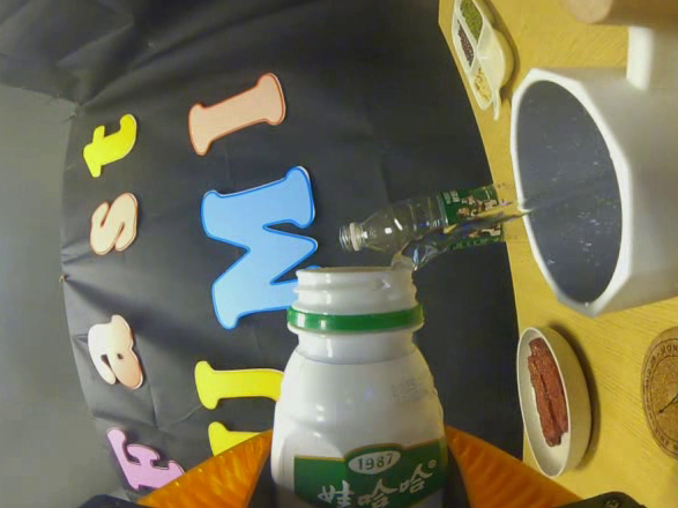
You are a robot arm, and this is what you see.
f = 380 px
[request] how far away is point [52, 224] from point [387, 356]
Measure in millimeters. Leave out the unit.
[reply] 1673
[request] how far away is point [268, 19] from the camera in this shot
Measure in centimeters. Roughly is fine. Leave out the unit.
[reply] 94
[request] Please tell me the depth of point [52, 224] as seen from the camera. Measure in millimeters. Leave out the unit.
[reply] 1240
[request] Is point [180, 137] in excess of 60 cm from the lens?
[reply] yes
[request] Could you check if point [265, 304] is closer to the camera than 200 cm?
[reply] yes
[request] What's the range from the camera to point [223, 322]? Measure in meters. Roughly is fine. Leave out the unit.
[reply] 0.87
